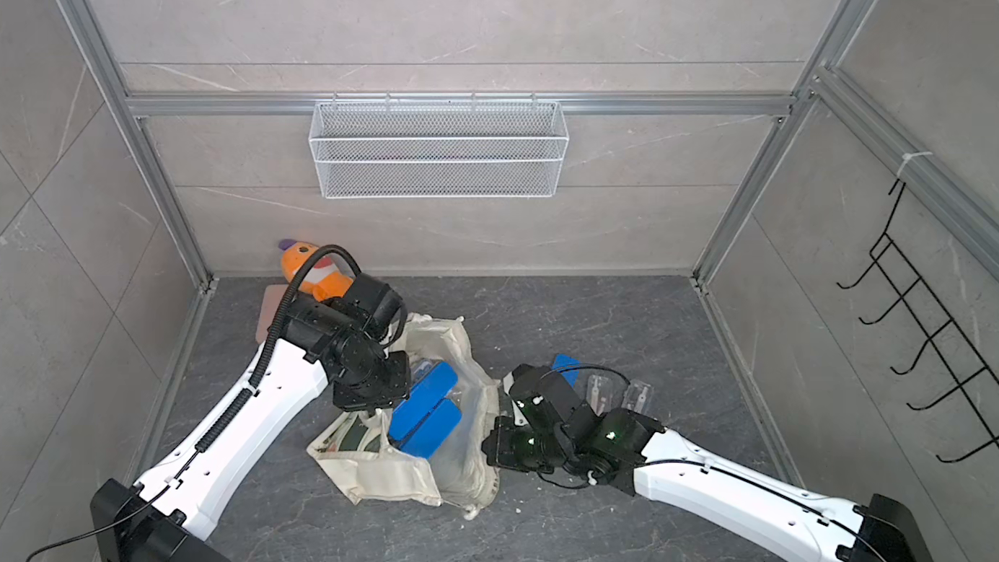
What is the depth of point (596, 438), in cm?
57.4
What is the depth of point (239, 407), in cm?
47.0
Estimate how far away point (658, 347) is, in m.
1.11
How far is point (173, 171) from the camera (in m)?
1.07
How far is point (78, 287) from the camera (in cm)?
85.7
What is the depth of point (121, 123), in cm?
93.7
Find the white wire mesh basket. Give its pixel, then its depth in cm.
(356, 159), 95.4 cm
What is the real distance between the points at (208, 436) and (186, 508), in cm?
6.1
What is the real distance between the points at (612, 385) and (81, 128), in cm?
103.7
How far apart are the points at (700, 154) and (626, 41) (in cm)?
29.5
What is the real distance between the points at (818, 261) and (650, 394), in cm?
37.3
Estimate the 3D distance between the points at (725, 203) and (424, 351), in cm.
72.5
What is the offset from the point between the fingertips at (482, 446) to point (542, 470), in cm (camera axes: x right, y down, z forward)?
7.5, 1.6, -7.5
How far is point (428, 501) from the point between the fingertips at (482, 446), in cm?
12.6
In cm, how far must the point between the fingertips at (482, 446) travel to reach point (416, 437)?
14.5
